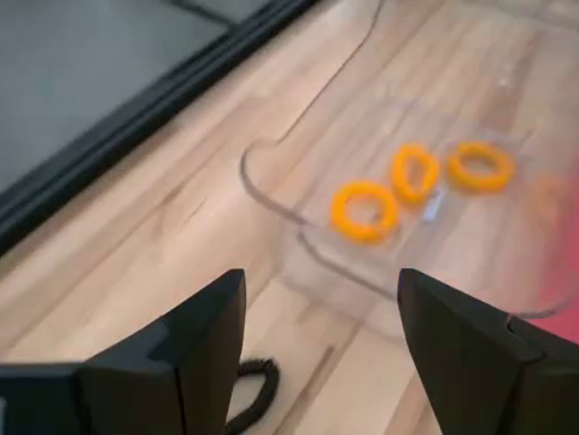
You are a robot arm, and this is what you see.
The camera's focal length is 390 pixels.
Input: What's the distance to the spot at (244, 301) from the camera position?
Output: Roughly 101 millimeters from the viewpoint.
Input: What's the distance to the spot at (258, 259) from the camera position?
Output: Roughly 301 millimeters from the viewpoint.
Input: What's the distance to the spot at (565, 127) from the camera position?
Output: Roughly 384 millimeters from the viewpoint.
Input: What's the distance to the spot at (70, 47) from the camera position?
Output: Roughly 2019 millimeters from the viewpoint.
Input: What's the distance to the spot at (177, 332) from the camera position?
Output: Roughly 68 millimeters from the viewpoint.
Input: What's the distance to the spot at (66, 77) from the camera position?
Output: Roughly 1882 millimeters from the viewpoint.
